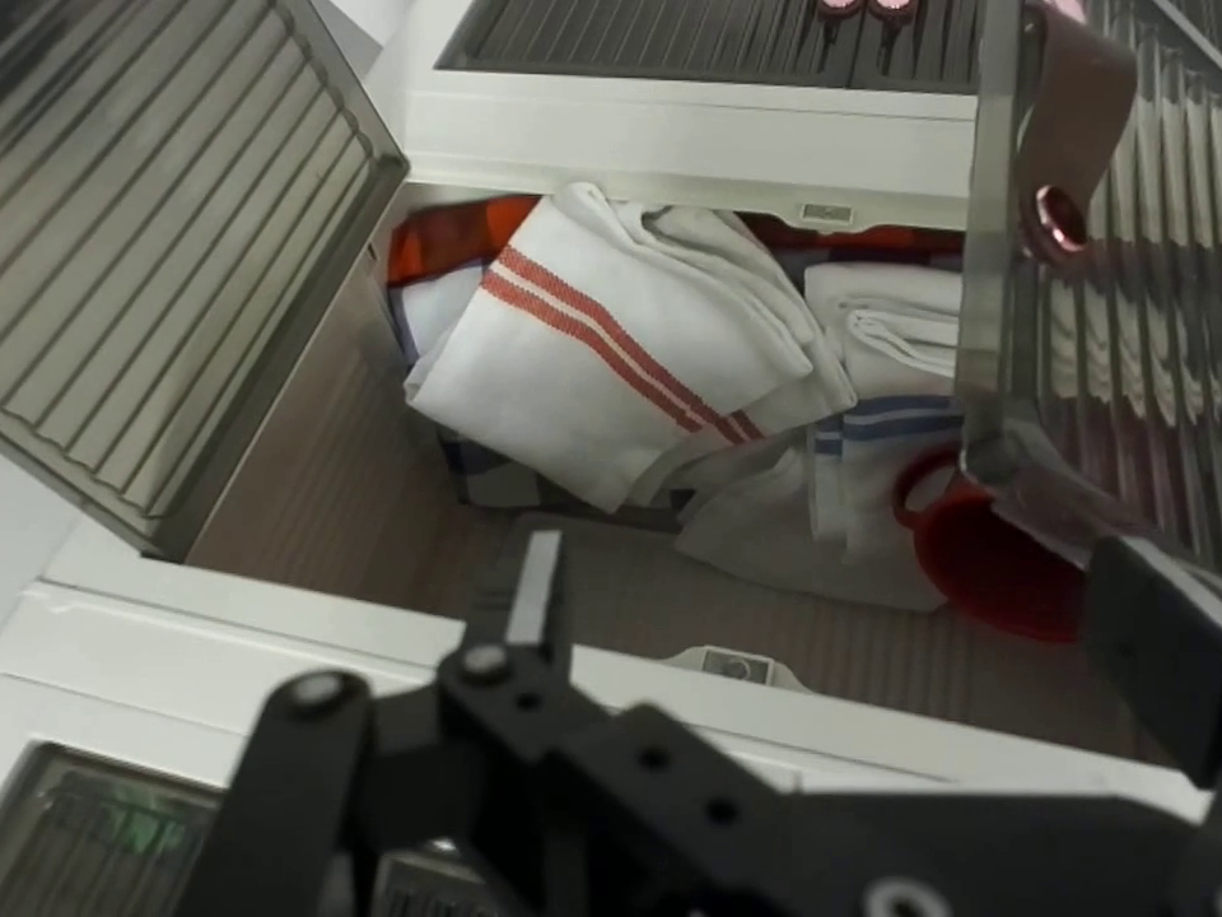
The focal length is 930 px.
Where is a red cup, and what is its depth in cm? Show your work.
Position in the image: (990, 568)
Opposite edges: (903, 475), (1070, 642)
Apparent span = √((1070 - 903)² + (642 - 475)²) = 236 px
Physical span ≈ 10.4 cm
Depth = focal length · physical span / apparent span = 930 · 10.4 / 236 = 41.0 cm
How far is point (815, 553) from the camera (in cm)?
52.6
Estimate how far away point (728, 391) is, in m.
0.455
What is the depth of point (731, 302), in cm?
41.2
